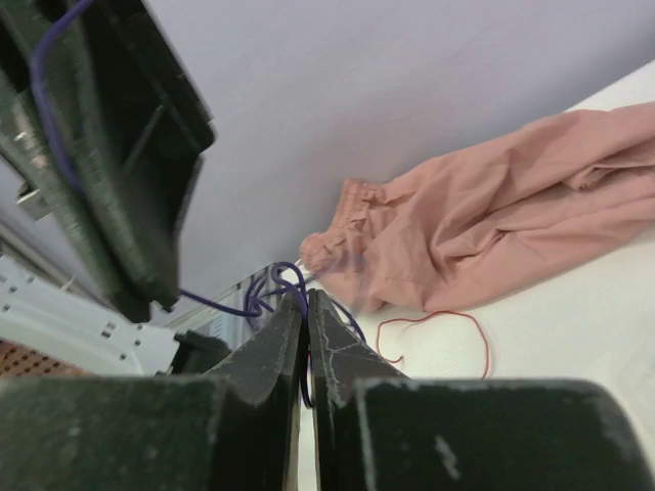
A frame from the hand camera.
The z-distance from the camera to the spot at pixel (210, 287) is 30.8 inches.
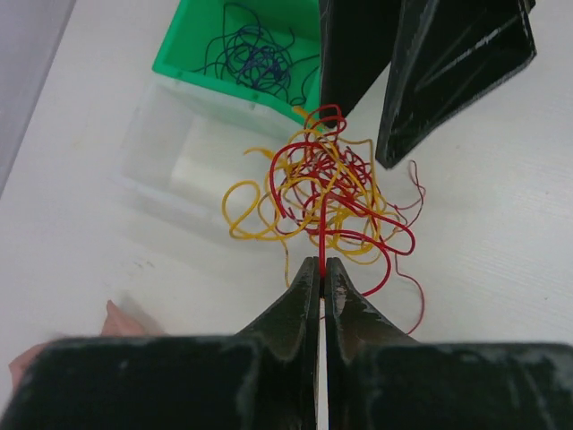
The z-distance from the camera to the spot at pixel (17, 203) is 21.8 inches.
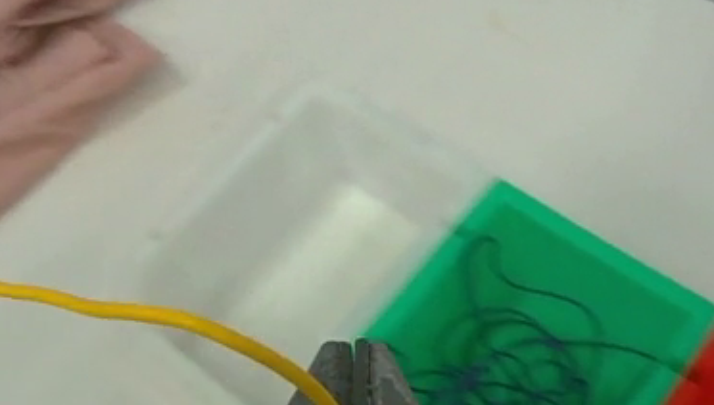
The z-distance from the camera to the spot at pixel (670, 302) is 14.2 inches.
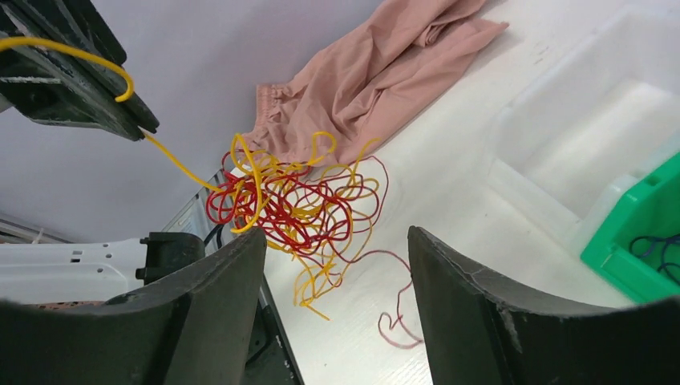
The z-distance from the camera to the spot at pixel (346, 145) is 20.1 inches.
